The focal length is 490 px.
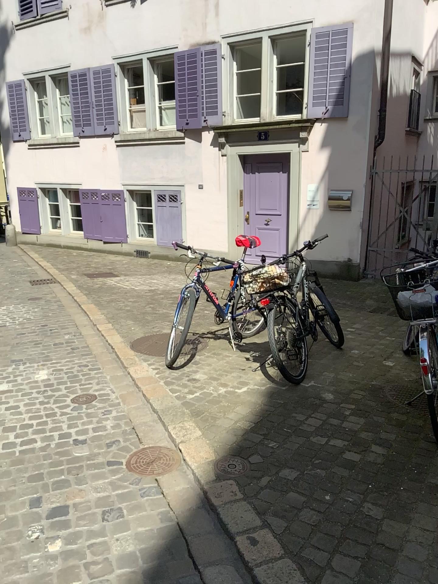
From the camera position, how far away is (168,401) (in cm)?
330

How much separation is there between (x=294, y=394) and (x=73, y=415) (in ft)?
4.93

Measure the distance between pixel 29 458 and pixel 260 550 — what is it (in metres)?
1.42

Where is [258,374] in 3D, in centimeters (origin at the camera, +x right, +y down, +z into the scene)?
(29, 65, 376)

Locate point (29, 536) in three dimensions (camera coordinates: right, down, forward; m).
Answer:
(-0.81, 1.05, 2.08)

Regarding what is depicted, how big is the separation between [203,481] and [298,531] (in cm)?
58

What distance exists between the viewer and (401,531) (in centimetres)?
206

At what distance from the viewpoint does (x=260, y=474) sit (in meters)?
2.44

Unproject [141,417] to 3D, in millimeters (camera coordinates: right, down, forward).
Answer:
(-502, 814, 3123)

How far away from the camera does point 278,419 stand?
9.94 feet

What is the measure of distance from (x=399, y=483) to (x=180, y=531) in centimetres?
110

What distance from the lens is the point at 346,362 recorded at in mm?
4164

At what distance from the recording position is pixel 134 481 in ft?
8.06

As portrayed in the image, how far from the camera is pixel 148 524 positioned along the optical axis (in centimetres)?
214

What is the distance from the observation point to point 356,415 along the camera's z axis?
3.14 metres

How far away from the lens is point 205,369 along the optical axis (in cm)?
383
